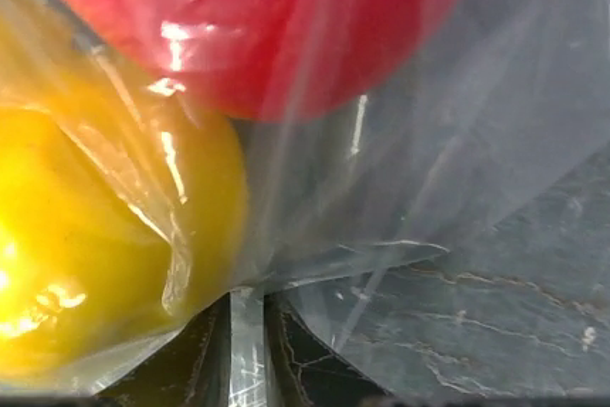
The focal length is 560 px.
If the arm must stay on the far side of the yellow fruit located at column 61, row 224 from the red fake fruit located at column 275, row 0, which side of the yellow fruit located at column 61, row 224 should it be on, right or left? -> left
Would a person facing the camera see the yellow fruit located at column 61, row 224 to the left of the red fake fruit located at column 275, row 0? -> no
